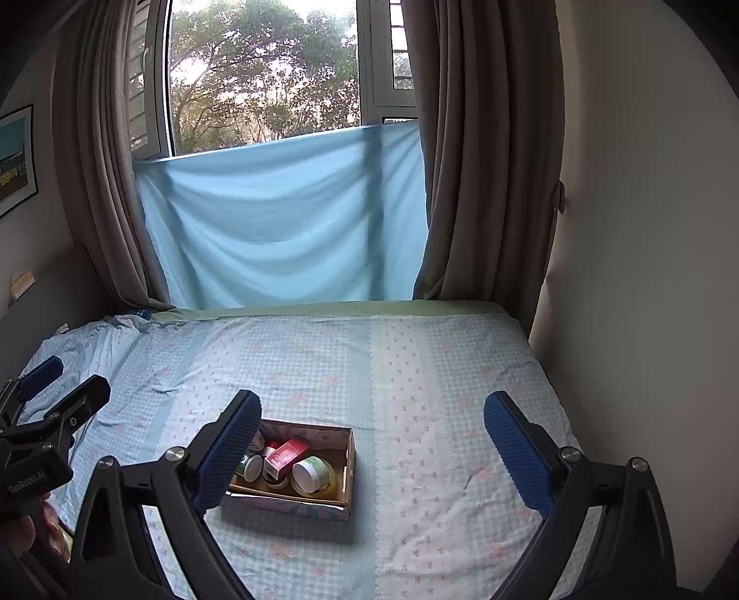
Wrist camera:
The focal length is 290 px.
(1) Which is nearer in depth, the point at 400,289 or the point at 343,304? Use a full sentence.
Solution: In the comparison between the point at 400,289 and the point at 343,304, the closer to the camera is the point at 343,304.
(2) Would you say the point at 344,268 sits under 47cm away from the camera? (yes/no)
Solution: no
(3) Which one is more distant from the lens: the point at 194,366 or the point at 173,428? Use a full sentence.
Solution: Between the point at 194,366 and the point at 173,428, the more distant from the lens is the point at 194,366.
(4) Could you estimate how far the point at 235,159 is from the camera? Use a full sentence.
Solution: The distance between the lens and the point at 235,159 is 88.1cm.
(5) Report the point-to-point distance between the point at 344,268 and the point at 400,289. Use a full sentence.
Solution: The estimated distance from the point at 400,289 to the point at 344,268 is 26.3cm.
(6) In the actual world, the point at 194,366 is how far from the point at 378,441? Use a full sentence.
Solution: A string stretched from the point at 194,366 to the point at 378,441 would measure 63.2cm.
(7) Please report the distance between the lens and the point at 378,441. Tell me briefly.
Solution: The point at 378,441 is at a depth of 60.3cm.
(8) how far apart the point at 235,159 and the point at 343,304
Use a full sentence.
Solution: From the point at 235,159 to the point at 343,304 it is 72.1cm.
